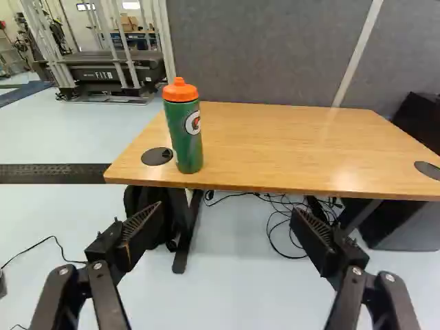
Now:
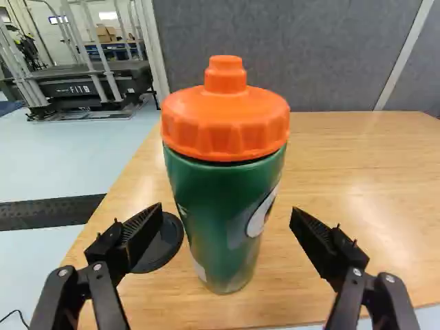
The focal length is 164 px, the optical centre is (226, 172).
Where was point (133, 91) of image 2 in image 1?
[150, 79]
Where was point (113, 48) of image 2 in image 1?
[134, 37]
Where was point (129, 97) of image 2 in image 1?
[146, 85]
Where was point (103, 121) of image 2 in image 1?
[122, 105]
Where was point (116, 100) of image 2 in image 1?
[135, 87]
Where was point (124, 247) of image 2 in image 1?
on the gripper
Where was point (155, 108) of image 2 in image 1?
hidden
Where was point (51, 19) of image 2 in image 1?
[79, 6]
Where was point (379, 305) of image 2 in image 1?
on the gripper
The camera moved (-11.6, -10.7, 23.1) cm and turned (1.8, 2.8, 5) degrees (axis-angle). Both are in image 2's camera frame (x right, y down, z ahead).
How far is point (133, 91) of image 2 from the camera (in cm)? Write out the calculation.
Match in image 1: (150, 79)
Lens distortion: small
With the camera's turn undone = (150, 79) rotated by (-1.8, -2.8, -5) degrees = (134, 91)
Parallax in x = 134 - 133 = 1 px, too small to triangulate
Depth ≈ 219.4 cm
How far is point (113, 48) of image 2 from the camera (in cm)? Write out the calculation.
Match in image 1: (134, 37)
Lens distortion: small
With the camera's turn undone = (134, 37) rotated by (-1.8, -2.8, -5) degrees = (114, 50)
Parallax in y = 50 - 48 = 2 px, too small to triangulate
Depth ≈ 381.6 cm
